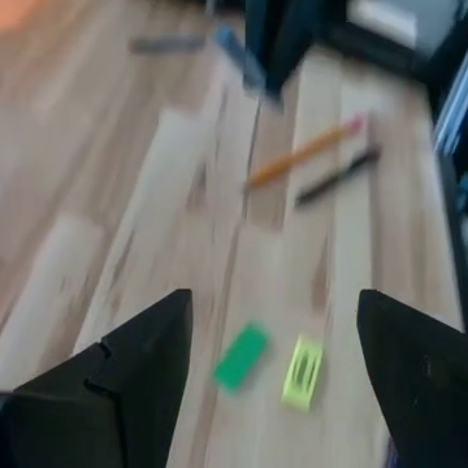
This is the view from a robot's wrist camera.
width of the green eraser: 23mm
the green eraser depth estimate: 302mm
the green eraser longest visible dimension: 52mm
